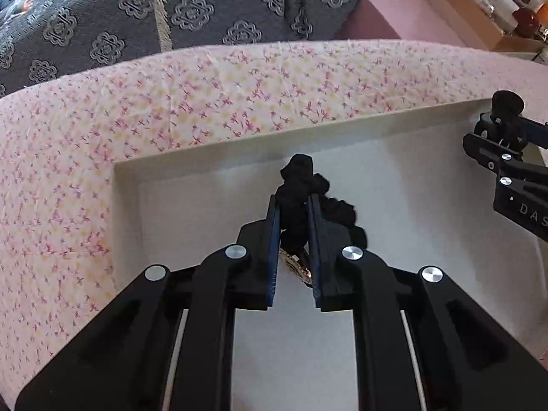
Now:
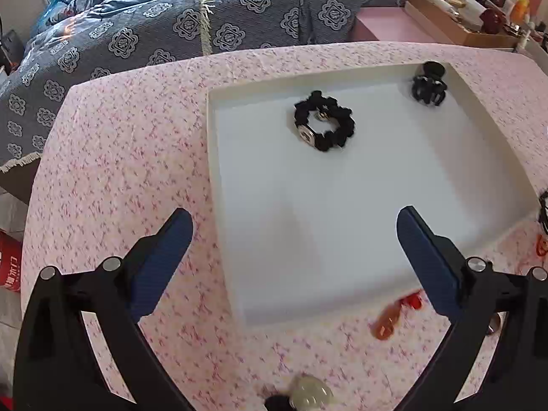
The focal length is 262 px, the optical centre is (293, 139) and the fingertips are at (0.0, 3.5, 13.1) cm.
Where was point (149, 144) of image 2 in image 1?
[53, 236]
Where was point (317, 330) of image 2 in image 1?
out of view
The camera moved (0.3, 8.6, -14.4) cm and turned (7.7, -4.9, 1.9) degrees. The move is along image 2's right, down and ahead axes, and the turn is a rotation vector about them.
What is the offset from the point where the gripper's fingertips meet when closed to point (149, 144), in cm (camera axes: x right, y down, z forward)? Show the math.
Match in image 1: (53, 236)
Lens distortion: too large to triangulate
Depth ≈ 26.7 cm
Right of the camera ≈ -16.5 cm
Down from the camera ≈ 0.6 cm
Offset = (right, down, depth) - fingertips = (-16.5, 0.6, 26.7) - (0.0, 3.5, 13.1) = (-16.5, -2.9, 13.6) cm
Between the fingers? no
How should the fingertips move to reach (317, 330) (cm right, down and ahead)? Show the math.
Match in image 1: out of view, so can't triangulate
Depth ≈ 16.9 cm
Right of the camera ≈ 2.0 cm
Down from the camera ≈ 15.3 cm
Offset = (right, down, depth) - fingertips = (2.0, 15.3, 16.9) - (0.0, 3.5, 13.1) = (2.0, 11.8, 3.8) cm
Between the fingers? no
